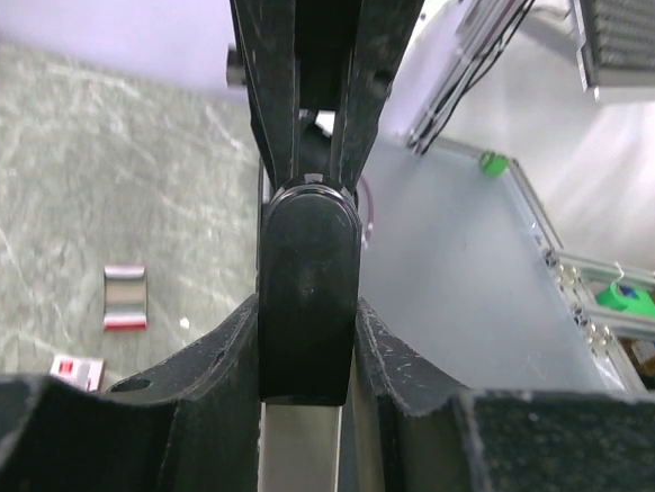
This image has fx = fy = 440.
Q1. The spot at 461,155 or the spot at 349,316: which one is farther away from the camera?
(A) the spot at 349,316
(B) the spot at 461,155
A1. B

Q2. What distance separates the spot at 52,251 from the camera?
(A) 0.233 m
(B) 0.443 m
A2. B

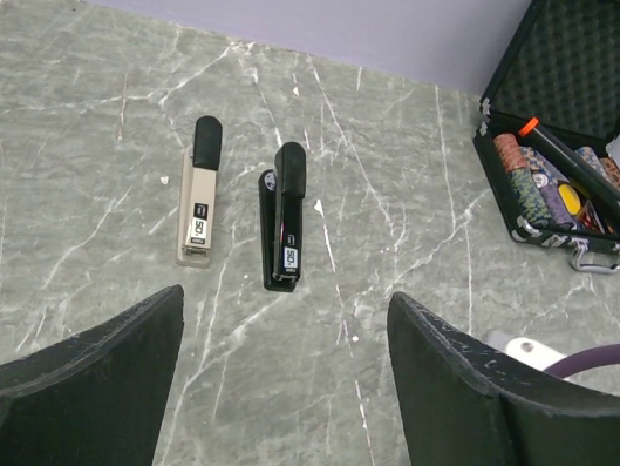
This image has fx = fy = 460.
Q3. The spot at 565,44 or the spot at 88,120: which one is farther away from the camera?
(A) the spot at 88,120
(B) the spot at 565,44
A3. B

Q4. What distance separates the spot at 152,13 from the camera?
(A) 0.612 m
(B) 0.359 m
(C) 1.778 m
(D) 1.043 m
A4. A

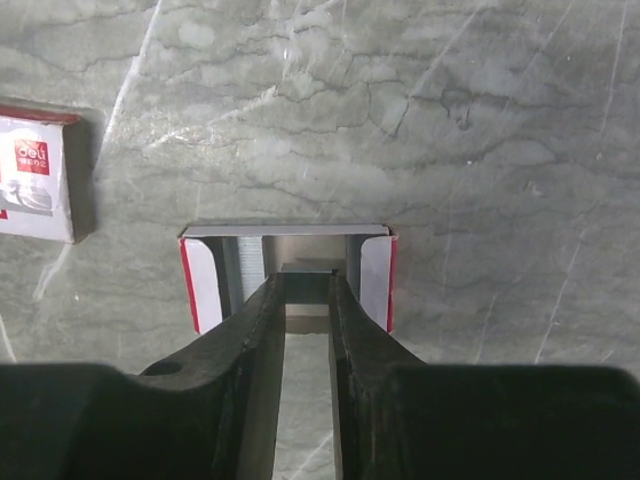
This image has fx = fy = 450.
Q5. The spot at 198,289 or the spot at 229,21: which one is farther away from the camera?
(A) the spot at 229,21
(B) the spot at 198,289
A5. B

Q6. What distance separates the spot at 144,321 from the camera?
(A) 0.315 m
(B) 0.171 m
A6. B

